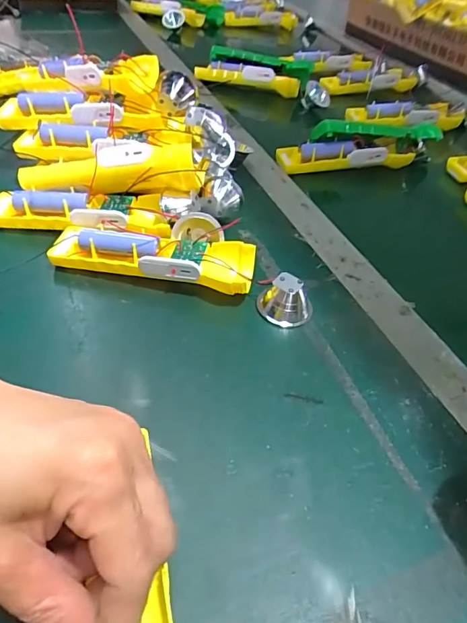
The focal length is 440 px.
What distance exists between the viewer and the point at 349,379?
31.3cm

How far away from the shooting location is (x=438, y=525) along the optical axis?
245 millimetres

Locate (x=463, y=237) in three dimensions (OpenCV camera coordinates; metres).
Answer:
(0.312, -0.100, 0.595)

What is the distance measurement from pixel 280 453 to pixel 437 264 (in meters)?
0.48

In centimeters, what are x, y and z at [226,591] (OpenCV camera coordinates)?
(-0.3, 13.5, 21.2)

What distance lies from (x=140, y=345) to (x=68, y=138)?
0.23m

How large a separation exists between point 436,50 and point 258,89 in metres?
0.41

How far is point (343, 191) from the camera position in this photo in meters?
0.57

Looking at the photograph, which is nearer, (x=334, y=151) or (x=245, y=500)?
(x=245, y=500)

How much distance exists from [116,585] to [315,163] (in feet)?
1.58

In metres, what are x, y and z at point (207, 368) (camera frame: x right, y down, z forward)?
(-0.018, 0.040, 0.308)

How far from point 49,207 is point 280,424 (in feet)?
0.89

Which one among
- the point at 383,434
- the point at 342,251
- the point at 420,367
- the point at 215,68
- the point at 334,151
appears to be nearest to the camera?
the point at 383,434

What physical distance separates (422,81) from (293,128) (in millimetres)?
264

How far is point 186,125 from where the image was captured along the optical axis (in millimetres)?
437

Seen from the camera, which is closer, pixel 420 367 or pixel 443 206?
pixel 420 367

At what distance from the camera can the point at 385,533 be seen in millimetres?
241

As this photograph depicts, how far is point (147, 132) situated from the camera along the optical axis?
1.410 ft

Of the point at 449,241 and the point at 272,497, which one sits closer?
the point at 272,497

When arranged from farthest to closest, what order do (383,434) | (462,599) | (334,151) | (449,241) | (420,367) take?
(449,241) → (334,151) → (420,367) → (383,434) → (462,599)

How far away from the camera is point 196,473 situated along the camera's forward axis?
0.833 ft

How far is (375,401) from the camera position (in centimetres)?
30.1

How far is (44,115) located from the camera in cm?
42.2
